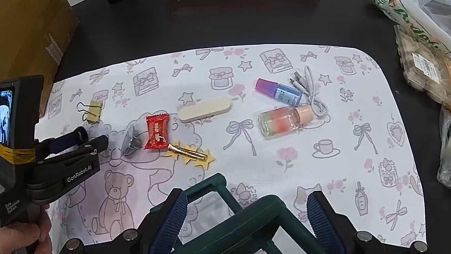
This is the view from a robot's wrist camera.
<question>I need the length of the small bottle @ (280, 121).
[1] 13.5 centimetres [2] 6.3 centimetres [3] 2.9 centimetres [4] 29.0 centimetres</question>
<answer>[2]</answer>
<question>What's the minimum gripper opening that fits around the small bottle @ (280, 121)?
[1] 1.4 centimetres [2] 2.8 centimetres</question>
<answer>[2]</answer>
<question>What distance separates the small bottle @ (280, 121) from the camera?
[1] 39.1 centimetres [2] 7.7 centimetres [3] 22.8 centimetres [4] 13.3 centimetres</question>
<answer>[3]</answer>
